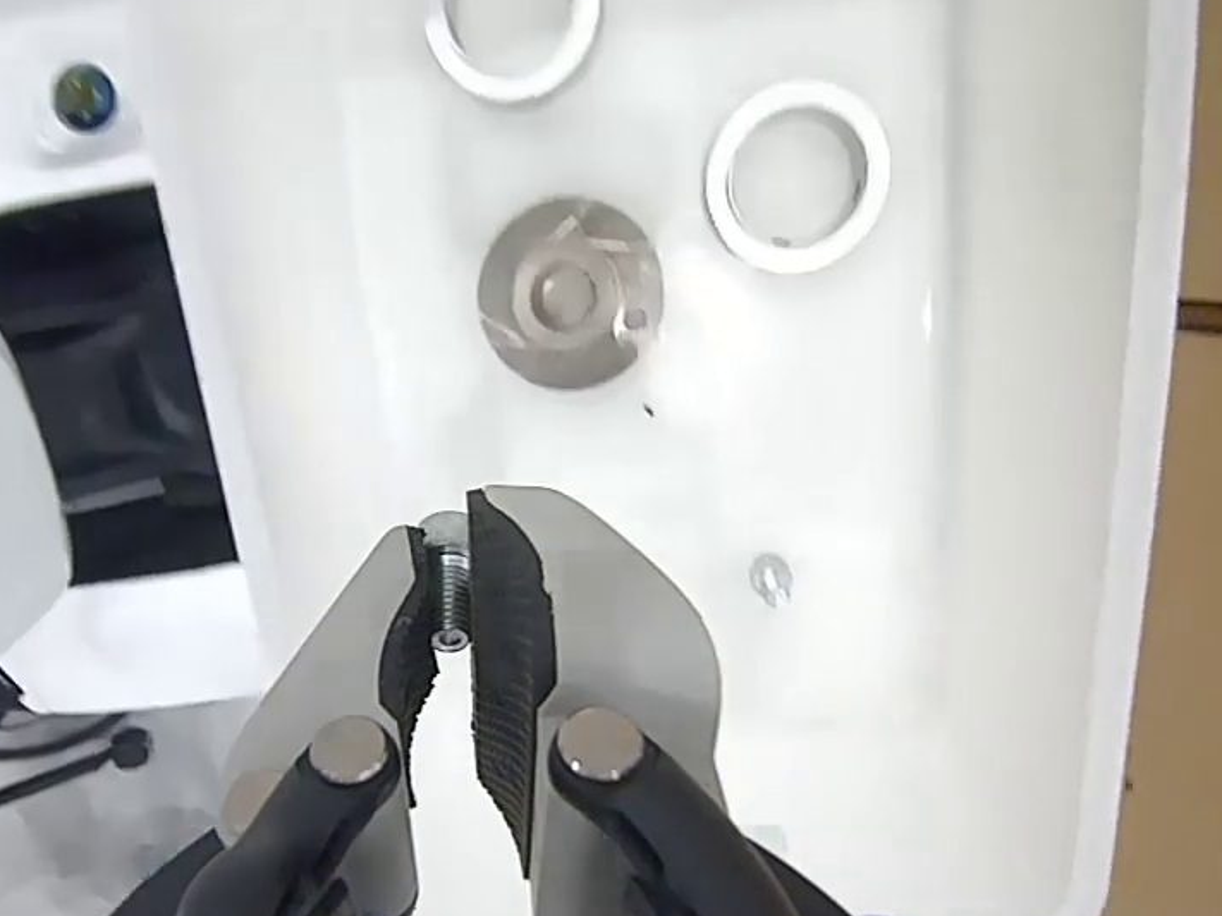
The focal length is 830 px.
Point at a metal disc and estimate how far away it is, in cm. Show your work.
Pixel: (569, 287)
Opposite edges: (569, 196), (569, 390)
Size in pixels = 390 − 196 = 194 px
Real size ≈ 5.6 cm
Depth = focal length × real size / size in pixels = 830 × 5.6 / 194 = 24.0 cm
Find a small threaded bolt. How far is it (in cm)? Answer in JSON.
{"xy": [442, 590], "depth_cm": 12.5}
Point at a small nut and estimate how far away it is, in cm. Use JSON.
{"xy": [772, 574], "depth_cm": 26.8}
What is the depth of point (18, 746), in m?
1.157
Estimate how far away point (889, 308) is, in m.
0.236
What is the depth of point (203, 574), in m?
0.698
